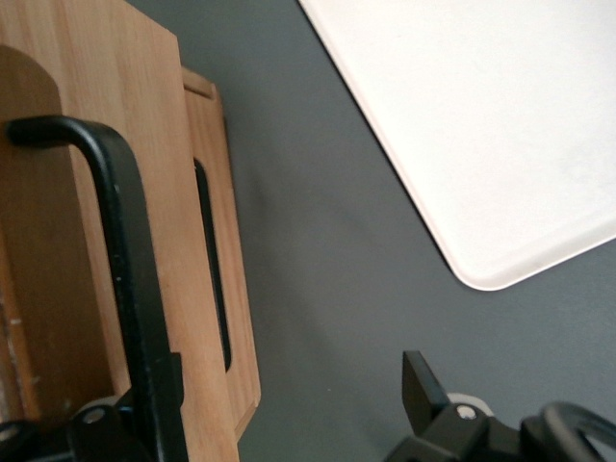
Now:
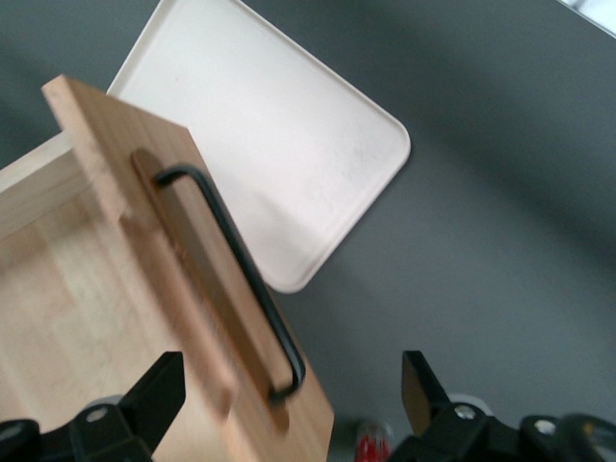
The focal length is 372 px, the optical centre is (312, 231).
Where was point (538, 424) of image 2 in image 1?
on the gripper
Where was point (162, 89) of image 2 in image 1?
out of view
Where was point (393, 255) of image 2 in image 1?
out of view
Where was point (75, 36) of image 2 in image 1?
out of view
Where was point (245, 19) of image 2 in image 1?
out of view
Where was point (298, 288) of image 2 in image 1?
[487, 288]
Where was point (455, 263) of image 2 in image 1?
out of view
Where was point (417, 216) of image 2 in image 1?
out of view
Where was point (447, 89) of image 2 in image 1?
out of view
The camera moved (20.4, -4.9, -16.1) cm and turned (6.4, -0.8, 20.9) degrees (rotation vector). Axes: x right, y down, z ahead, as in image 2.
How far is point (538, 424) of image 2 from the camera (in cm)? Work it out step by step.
Match in image 1: it moves with the camera, so can't triangulate
Depth by eye: about 8.9 cm
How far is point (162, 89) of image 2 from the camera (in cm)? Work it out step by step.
Match in image 1: out of view, so can't triangulate
Depth by eye: about 50.4 cm
